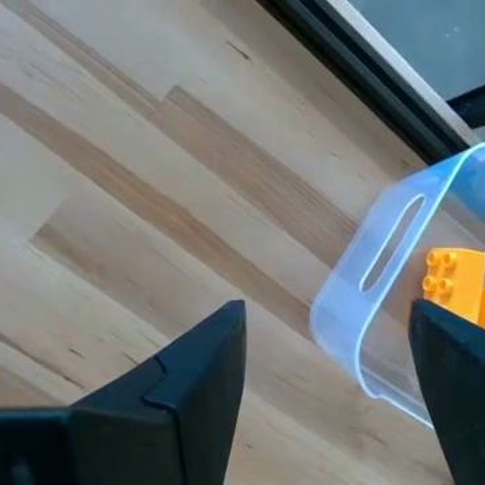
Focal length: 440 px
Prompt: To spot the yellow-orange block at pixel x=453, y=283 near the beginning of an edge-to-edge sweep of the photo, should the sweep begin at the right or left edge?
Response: right

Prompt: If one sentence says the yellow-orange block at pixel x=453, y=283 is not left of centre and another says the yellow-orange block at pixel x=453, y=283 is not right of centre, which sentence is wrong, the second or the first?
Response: the second

